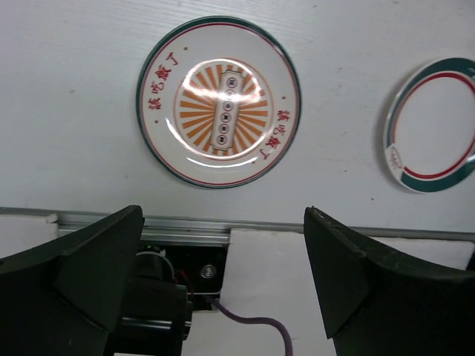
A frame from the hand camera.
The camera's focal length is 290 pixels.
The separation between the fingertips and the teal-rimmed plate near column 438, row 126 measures 39.5 centimeters.
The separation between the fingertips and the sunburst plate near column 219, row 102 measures 20.3 centimeters.
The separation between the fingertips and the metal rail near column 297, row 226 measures 27.3 centimeters.
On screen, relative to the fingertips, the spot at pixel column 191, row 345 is lower.
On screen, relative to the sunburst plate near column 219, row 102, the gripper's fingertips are lower.
